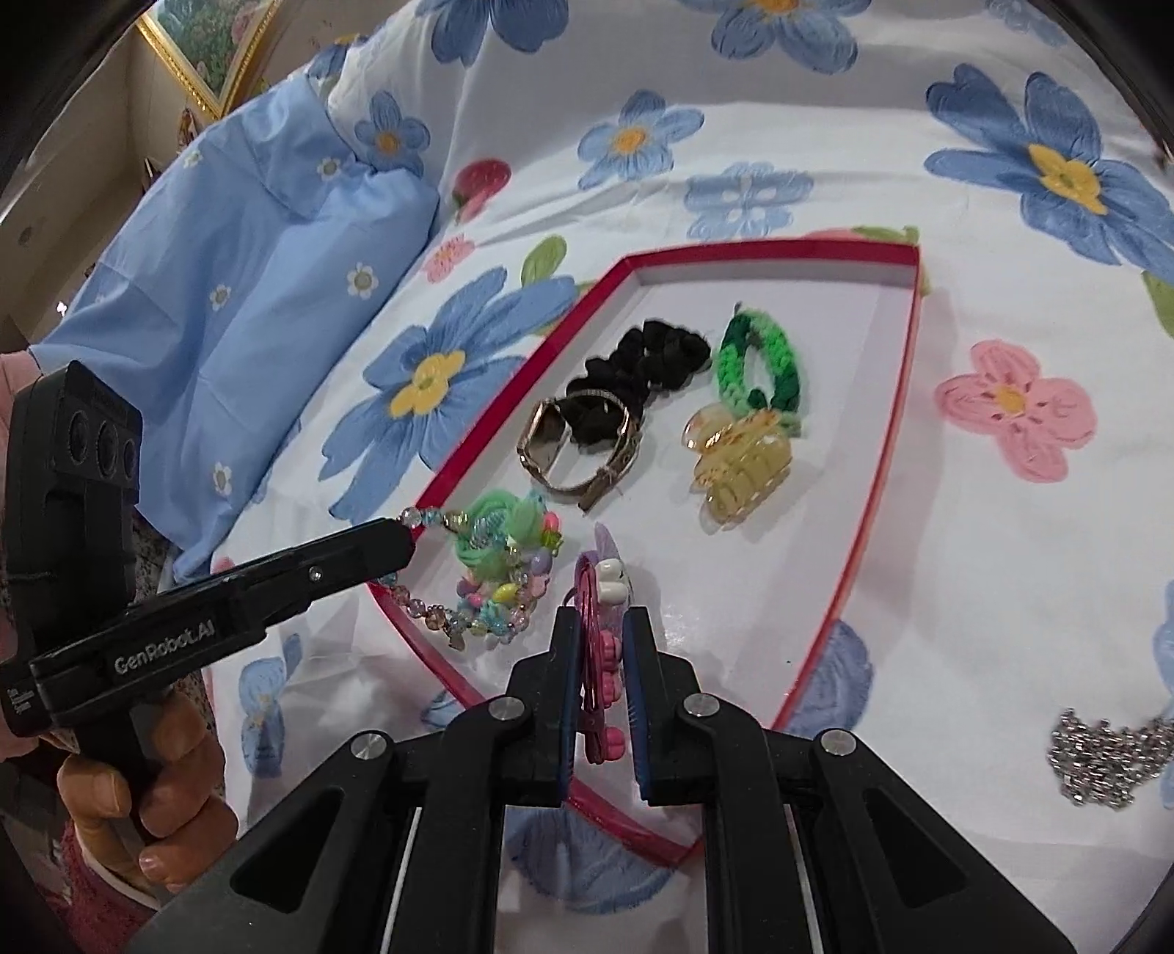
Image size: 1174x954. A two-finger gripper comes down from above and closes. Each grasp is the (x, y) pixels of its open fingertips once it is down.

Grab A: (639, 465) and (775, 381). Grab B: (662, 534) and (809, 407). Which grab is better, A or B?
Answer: B

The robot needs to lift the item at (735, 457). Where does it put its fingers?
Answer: [[674, 486], [811, 434]]

